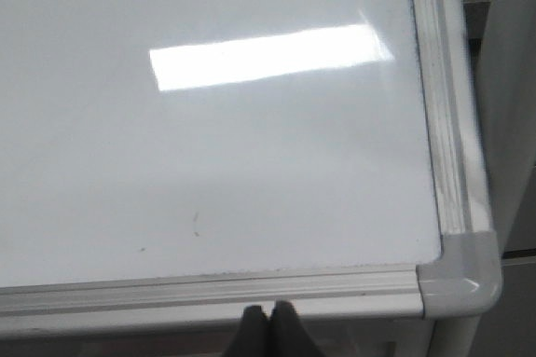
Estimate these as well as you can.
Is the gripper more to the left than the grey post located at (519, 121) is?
Yes.

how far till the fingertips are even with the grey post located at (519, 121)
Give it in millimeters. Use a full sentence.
To be level with the grey post located at (519, 121), the gripper must still advance 71 millimeters.

